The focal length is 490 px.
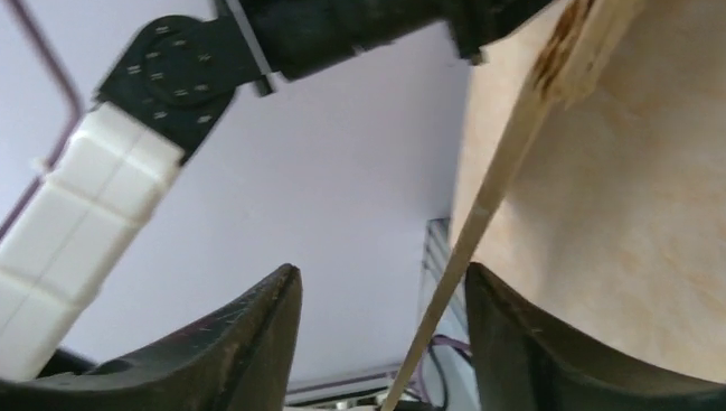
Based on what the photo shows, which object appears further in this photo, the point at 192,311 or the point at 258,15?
the point at 192,311

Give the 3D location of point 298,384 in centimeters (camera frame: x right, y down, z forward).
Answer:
(-10.0, 27.9, 76.3)

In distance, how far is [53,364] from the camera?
1.096ft

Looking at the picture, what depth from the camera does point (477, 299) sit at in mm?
127

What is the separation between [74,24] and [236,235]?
27.3cm

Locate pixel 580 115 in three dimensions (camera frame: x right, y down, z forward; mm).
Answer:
(151, -62, 325)

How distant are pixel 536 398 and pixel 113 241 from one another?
0.872ft

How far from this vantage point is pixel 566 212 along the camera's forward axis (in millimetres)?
352

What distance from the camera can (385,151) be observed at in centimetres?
58.4

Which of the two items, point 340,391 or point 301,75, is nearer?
point 301,75

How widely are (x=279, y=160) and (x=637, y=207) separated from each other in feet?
1.26

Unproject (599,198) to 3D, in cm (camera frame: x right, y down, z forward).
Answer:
(15.9, -0.5, 31.5)

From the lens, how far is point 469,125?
19.78 inches

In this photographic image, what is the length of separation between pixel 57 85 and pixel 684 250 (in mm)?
531

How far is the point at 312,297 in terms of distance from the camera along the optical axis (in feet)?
2.23

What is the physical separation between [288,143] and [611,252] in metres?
0.36

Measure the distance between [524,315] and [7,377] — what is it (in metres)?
0.30

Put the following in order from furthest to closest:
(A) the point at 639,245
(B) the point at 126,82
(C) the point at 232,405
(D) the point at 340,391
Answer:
(D) the point at 340,391
(A) the point at 639,245
(B) the point at 126,82
(C) the point at 232,405

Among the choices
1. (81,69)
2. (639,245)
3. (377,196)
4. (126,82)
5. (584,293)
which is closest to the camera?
(126,82)

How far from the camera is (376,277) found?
0.69 meters

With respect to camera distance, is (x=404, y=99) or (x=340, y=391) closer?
(x=404, y=99)

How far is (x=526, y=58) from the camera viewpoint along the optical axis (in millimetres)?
385

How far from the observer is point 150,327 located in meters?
0.64
